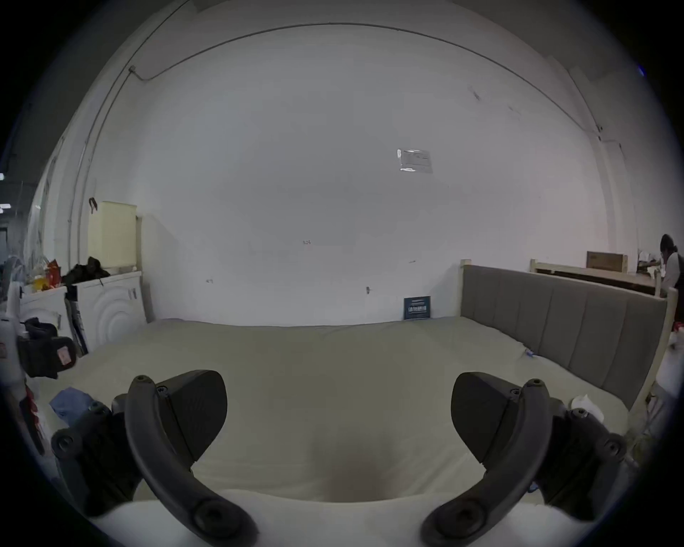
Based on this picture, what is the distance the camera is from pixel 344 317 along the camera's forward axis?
116.1 centimetres

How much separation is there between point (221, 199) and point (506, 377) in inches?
62.81

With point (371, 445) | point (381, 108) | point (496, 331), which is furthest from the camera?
point (381, 108)

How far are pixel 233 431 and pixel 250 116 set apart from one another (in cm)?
160.5

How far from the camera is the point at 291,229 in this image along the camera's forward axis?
109.6cm

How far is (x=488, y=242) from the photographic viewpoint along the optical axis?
3.839ft

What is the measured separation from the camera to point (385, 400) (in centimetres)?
47.1

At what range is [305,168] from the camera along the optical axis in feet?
3.485

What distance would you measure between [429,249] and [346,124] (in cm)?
94.0

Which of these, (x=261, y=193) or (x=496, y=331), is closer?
(x=496, y=331)

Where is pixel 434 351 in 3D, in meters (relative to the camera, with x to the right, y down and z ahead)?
(0.365, 0.306, 0.708)

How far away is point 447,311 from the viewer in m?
1.197

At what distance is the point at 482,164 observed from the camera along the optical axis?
3.637 ft

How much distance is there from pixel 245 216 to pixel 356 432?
115.6cm

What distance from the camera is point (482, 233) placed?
116.1 centimetres

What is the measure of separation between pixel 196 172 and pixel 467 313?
1.919 m

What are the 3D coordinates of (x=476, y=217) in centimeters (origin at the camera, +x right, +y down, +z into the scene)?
(91.2, -38.2, 114.7)

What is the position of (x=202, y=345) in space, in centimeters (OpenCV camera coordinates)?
(-64.8, 33.5, 75.8)

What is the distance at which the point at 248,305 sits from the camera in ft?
3.687

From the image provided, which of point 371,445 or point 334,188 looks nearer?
point 371,445

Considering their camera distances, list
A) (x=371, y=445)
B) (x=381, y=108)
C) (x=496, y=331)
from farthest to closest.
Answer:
(x=381, y=108), (x=496, y=331), (x=371, y=445)

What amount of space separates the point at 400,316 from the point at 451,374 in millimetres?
648
